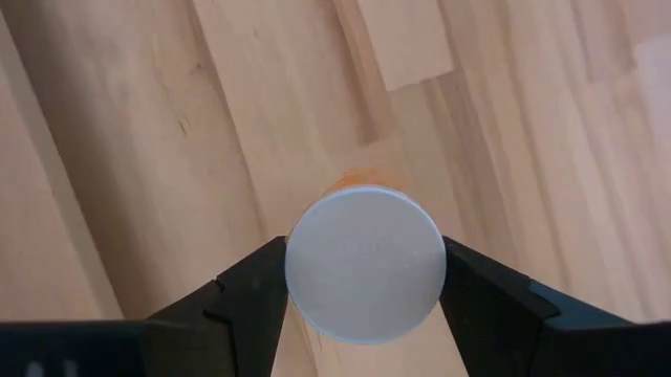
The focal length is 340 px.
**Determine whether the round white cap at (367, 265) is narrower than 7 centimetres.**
yes

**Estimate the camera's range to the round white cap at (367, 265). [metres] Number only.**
0.09

